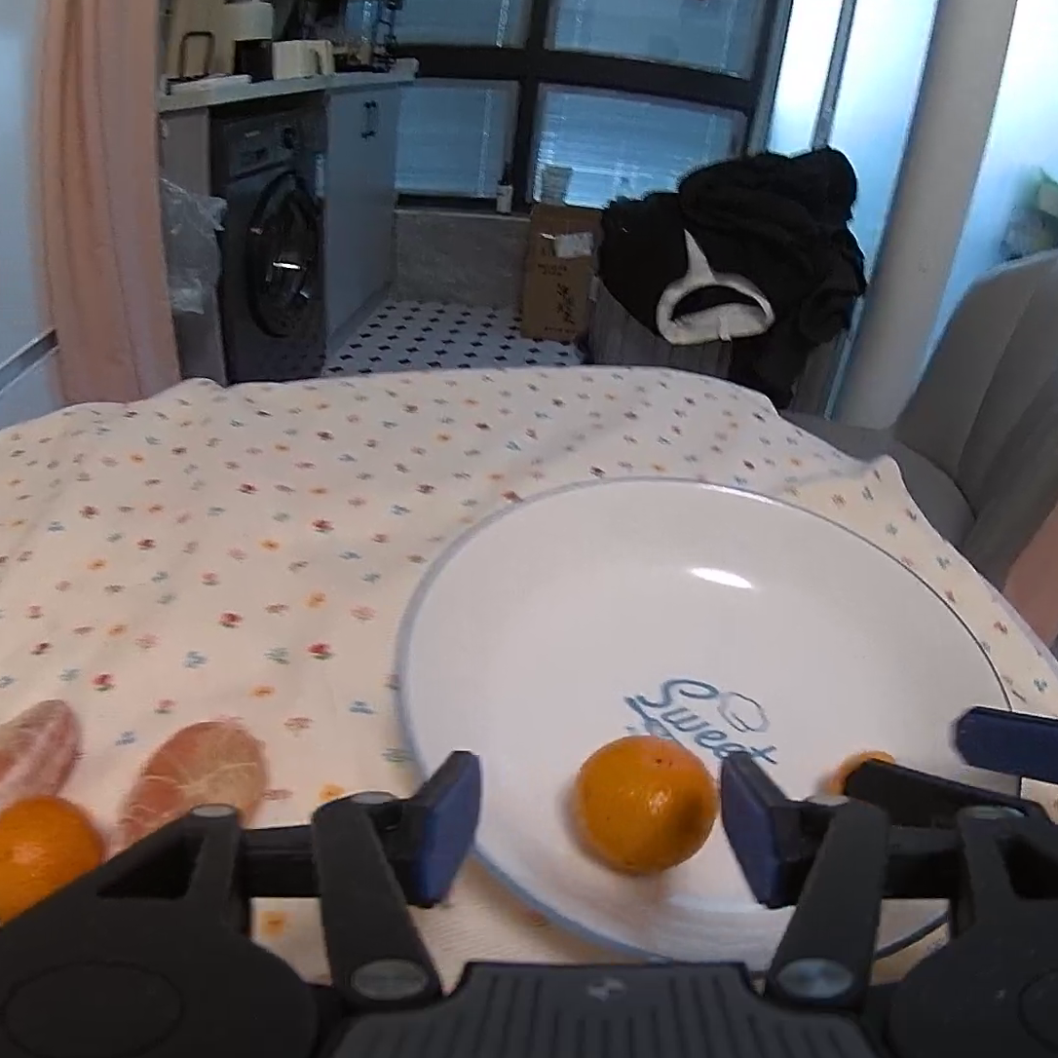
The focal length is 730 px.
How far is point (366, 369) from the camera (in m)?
2.079
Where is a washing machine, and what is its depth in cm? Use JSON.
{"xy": [267, 148], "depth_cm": 132.1}
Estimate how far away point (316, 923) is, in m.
0.180
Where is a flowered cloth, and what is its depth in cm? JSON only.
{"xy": [170, 562], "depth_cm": 28.0}
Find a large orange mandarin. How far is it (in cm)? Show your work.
Position in the image: (646, 799)
Endpoints: (624, 737), (667, 868)
Span in the image = sqrt((667 - 624)^2 + (868 - 737)^2) = 138 px
True span: about 3.9 cm
Distance from the camera = focal length * true span / span in the image = 730 * 3.9 / 138 = 20.6 cm
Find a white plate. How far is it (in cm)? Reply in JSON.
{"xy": [716, 619], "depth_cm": 28.9}
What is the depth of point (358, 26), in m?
1.899
